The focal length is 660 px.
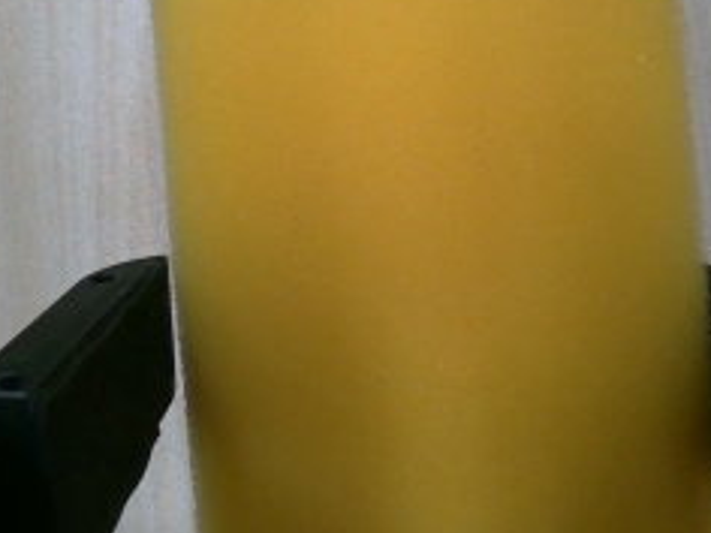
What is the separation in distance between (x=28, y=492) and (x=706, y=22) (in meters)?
0.126

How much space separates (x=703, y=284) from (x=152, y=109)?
0.095 meters

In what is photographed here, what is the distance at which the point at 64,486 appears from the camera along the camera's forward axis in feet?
0.221

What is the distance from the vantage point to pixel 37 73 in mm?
120

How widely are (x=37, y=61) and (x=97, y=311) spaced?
2.58 inches

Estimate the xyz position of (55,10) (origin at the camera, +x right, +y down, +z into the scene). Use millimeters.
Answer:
(-56, -48, 119)

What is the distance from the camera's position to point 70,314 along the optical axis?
79mm

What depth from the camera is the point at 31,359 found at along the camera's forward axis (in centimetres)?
7.0

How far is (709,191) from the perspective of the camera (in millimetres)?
116

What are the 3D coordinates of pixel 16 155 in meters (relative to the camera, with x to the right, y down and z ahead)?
(-0.063, -0.021, 0.121)

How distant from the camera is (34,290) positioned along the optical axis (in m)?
0.122

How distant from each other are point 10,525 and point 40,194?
0.071 meters

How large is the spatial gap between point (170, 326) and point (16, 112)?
0.191ft

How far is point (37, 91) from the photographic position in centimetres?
12.0

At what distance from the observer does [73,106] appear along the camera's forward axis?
0.120m

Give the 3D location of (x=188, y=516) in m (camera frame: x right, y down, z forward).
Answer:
(-0.031, 0.046, 0.122)

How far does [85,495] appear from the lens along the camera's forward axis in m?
0.072

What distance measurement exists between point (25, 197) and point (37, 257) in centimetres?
1.1
